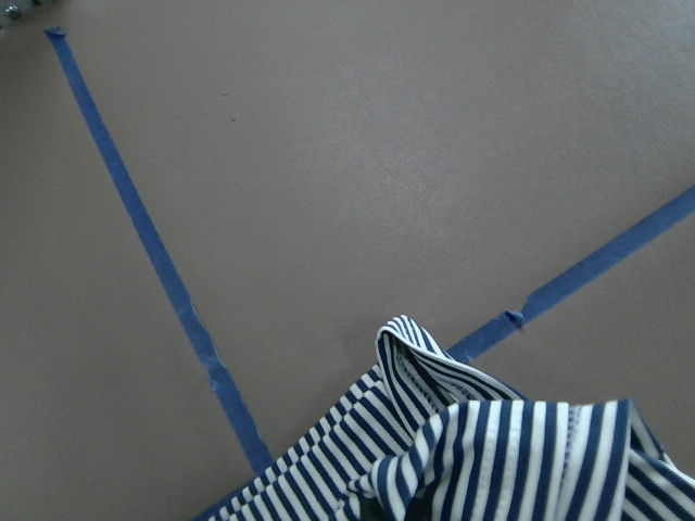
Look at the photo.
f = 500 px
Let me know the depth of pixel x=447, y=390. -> Maybe 20.4 cm.
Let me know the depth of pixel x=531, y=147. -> Maybe 25.9 cm.
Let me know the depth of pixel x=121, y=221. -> Maybe 28.4 cm.
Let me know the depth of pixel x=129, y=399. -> Maybe 24.0 cm.
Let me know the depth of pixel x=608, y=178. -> Maybe 24.5 cm.
